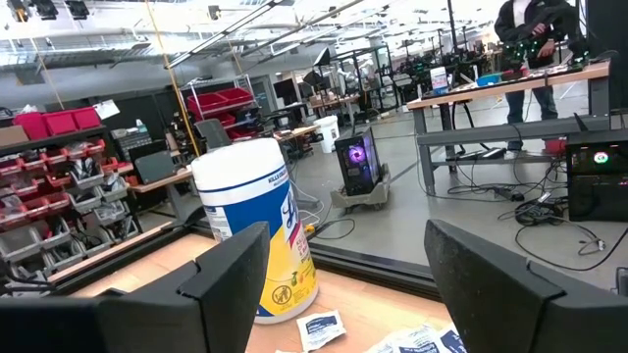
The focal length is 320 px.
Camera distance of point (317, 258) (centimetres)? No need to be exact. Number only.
49
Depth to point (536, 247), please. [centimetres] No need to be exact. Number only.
173
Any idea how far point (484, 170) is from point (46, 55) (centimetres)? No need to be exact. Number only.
444
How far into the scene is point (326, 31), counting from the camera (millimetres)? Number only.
4885
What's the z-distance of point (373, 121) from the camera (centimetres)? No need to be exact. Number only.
499
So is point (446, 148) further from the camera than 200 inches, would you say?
No
